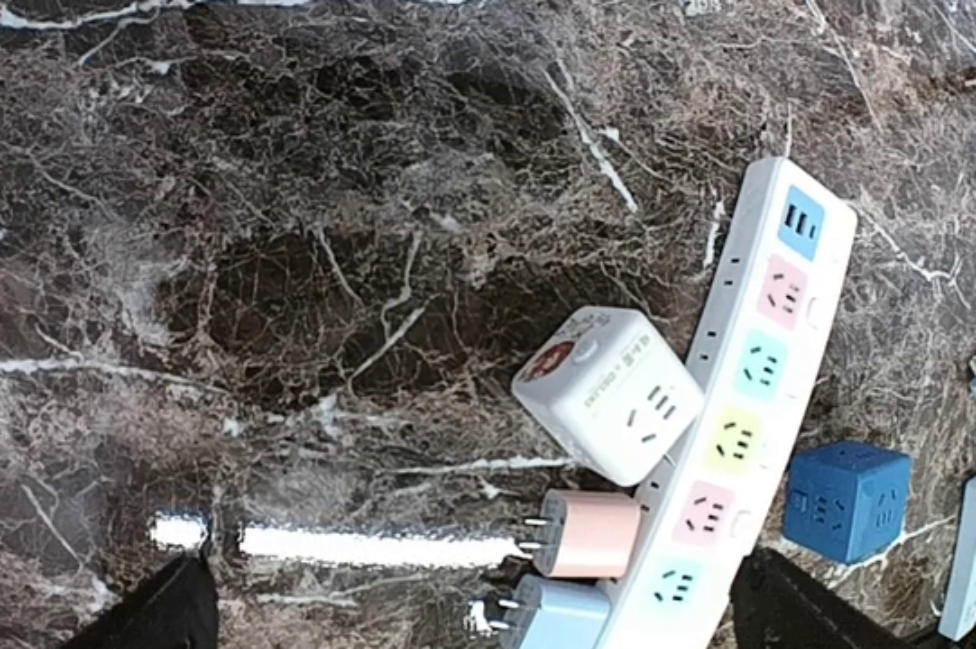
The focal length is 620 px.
- the plug at <585, 529> fingertip range: 19.8 centimeters
- fingertip-to-cube at <847, 485> lateral offset: 21.7 centimeters right
- forward reach from fingertips to the cube at <847, 485>: 16.1 centimeters
